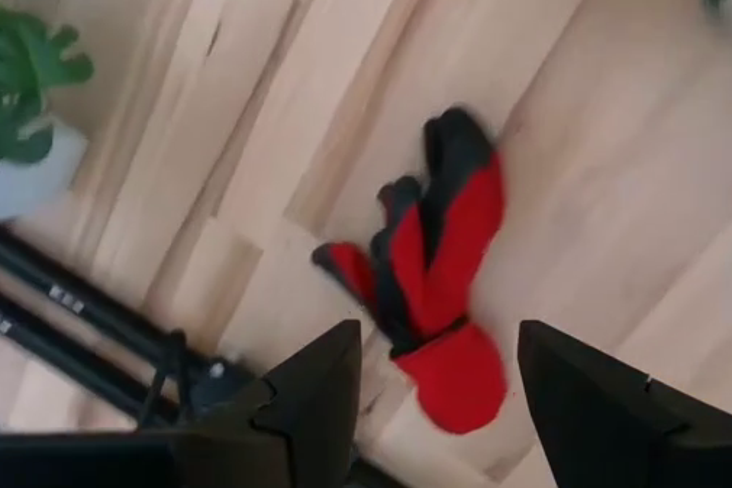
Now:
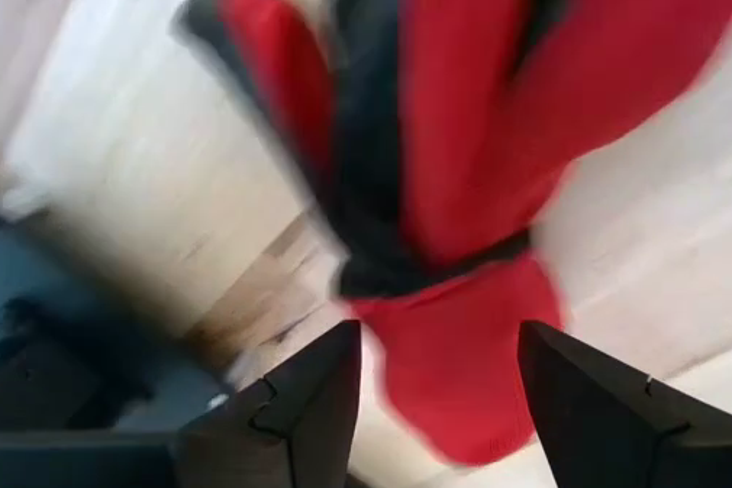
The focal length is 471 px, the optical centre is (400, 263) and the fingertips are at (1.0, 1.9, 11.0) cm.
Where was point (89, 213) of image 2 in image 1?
[264, 357]
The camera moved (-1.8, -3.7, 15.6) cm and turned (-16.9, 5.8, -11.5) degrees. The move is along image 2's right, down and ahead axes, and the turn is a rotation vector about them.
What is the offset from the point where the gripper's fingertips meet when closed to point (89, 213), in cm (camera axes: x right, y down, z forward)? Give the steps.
Match in image 1: (264, 357)
Lens distortion: small
Corrected for the turn = (264, 357) rotated by (16.9, -5.8, 11.5) degrees = (209, 184)
Parallax in x = 209 − 89 = 120 px
Pixels from centre = 209 − 400 = -191 px
Depth = (focal length × move right − pixels from centre × move ahead) / parallax = (471 × (-1.8) − (-191) × 15.6) / 120 = (-847.8 − (-2979.6)) / 120 = 2131.8 / 120 = 17.8 cm
Right of the camera = (x − centre x) × depth / focal length = (89 − 400) × 17.8 / 471 = -11.8 cm
Down from the camera = (y − centre y) × depth / focal length = (213 − 263) × 17.8 / 471 = -1.9 cm
Offset = (right, down, depth) − fingertips = (-11.8, -1.9, 17.8) − (1.0, 1.9, 11.0) = (-12.8, -3.8, 6.8) cm
Between the fingers? no
